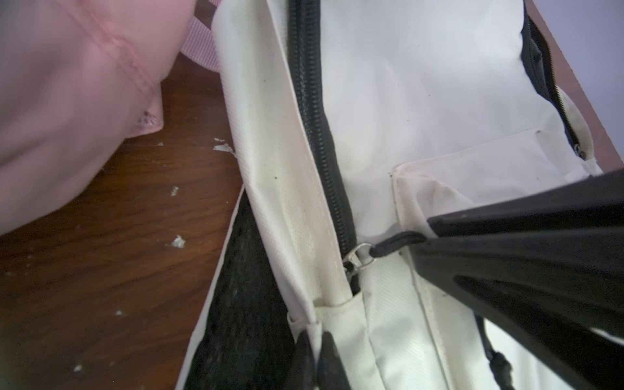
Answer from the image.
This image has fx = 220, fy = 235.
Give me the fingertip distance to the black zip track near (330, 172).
2.6 in
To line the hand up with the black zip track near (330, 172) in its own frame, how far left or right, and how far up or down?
right 0.4 in, then up 1.9 in
